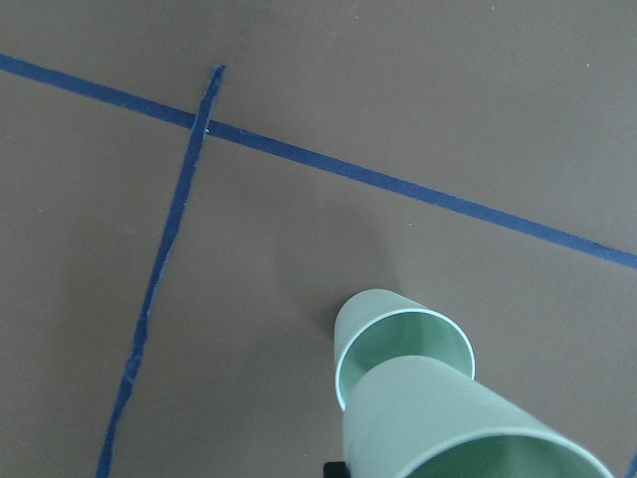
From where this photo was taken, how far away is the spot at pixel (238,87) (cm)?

The camera is 26.7 cm from the spot at pixel (238,87).

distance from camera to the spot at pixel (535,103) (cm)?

Close to 28.9 cm.

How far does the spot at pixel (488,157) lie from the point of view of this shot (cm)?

29.1 cm, roughly.

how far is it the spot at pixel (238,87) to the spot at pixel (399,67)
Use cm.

I get 9.6 cm.

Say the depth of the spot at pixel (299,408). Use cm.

The depth is 30.5 cm.

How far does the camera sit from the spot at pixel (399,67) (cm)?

The depth is 27.6 cm.

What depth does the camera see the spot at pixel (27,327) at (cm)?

The camera is 27.5 cm from the spot at pixel (27,327).

